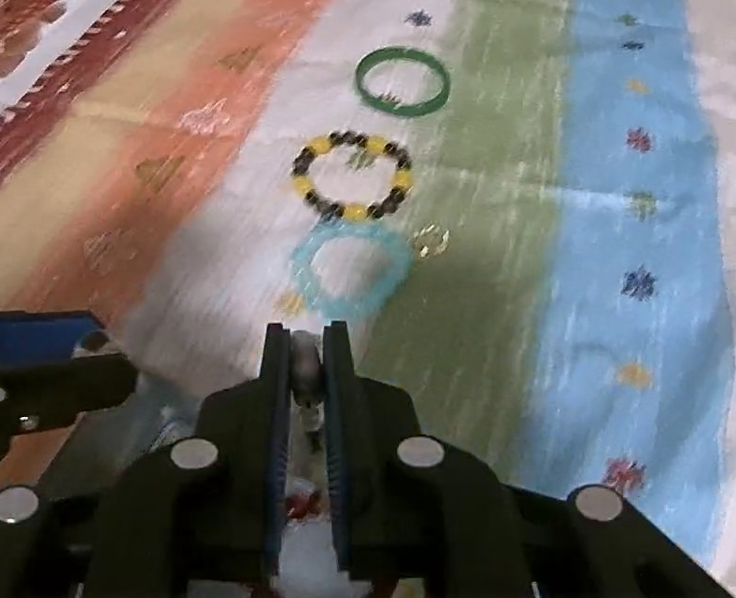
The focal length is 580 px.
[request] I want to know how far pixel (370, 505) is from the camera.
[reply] 78 mm
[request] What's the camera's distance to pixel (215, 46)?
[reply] 460 mm
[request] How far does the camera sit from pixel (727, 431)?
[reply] 250 mm
